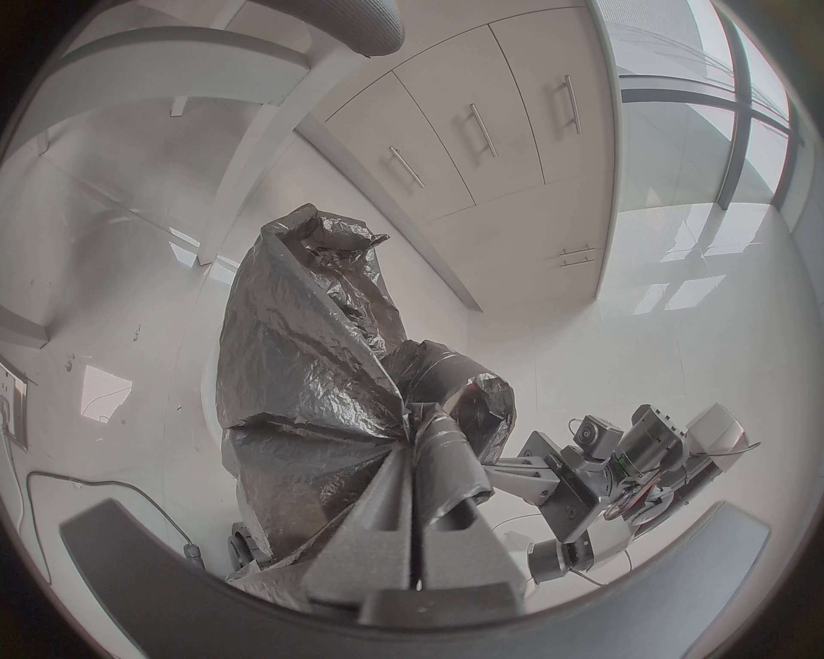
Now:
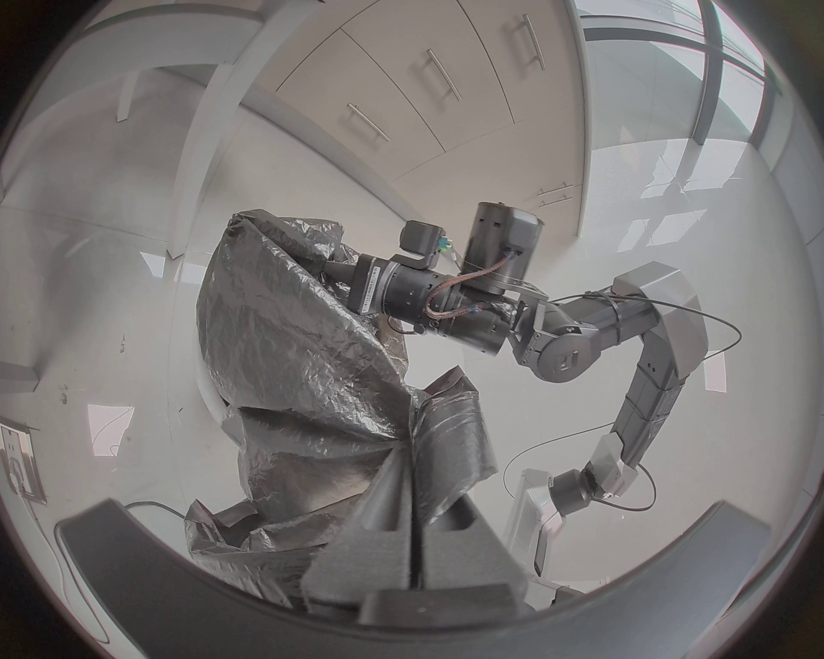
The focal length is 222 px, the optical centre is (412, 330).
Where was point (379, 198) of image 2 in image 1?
[407, 239]
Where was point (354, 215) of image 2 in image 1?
[381, 252]
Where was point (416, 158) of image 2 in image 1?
[447, 207]
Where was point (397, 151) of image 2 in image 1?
[430, 198]
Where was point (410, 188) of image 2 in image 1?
[438, 234]
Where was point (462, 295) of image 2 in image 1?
moved
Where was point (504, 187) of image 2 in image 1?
[528, 244]
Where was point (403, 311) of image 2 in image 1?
moved
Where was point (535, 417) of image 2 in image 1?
hidden
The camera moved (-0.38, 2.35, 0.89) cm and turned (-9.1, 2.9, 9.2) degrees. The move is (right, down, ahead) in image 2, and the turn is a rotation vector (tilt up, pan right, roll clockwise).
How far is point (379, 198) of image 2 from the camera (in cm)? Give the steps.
Match in image 1: (407, 239)
Lens distortion: too large to triangulate
Depth ~ 82.5 cm
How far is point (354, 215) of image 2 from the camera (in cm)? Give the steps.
Match in image 1: (381, 252)
Lens distortion: too large to triangulate
Depth ~ 68.4 cm
